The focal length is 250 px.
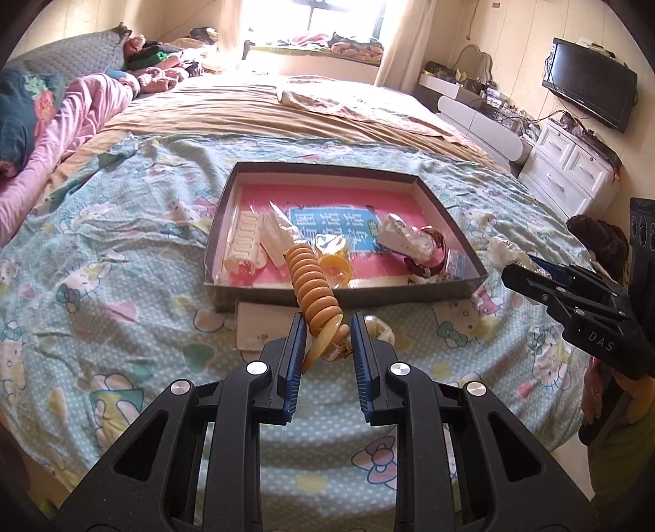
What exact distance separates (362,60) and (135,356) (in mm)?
3045

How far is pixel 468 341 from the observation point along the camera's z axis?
0.235m

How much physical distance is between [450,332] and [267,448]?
0.210 m

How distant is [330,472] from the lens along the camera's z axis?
13.2 cm

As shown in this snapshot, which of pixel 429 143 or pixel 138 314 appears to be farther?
pixel 429 143

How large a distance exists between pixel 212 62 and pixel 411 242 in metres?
2.386

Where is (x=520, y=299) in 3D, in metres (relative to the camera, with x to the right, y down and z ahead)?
(0.284, 0.056, 0.288)

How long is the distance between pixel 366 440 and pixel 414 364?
0.088 m

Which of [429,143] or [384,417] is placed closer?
[384,417]

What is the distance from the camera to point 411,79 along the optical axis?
2156mm

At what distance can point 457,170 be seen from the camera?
0.566 metres

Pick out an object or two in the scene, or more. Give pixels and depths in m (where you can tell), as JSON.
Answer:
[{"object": "white dresser", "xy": [568, 176]}, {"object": "yellow bangle", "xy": [335, 266]}, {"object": "dark tray", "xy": [347, 291], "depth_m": 0.215}, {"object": "orange beaded bracelet", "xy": [313, 287]}, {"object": "white earring card", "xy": [266, 332], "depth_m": 0.196}, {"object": "blue cartoon bedspread", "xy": [123, 295], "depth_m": 0.191}]

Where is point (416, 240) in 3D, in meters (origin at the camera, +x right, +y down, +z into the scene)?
(0.100, -0.023, 0.270)

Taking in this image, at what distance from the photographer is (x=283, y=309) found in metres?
0.212

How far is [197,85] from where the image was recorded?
101.0 centimetres

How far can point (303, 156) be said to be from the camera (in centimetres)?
46.5

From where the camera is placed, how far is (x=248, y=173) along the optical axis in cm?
35.0

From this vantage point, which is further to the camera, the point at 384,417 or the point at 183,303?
the point at 183,303
